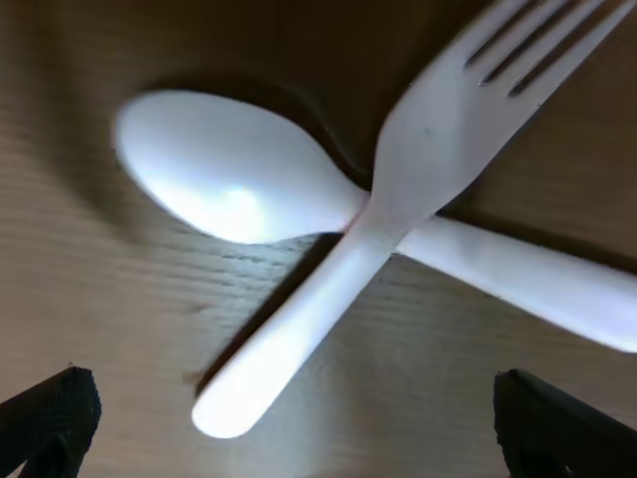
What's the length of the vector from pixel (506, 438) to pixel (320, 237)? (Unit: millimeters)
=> around 63 mm
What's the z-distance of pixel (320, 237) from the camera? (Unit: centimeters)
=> around 11.8 cm
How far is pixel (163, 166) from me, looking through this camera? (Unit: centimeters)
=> around 10.3 cm
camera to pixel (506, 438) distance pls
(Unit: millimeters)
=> around 90 mm
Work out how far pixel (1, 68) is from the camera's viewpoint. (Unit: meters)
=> around 0.093 m
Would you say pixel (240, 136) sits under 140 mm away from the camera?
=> yes
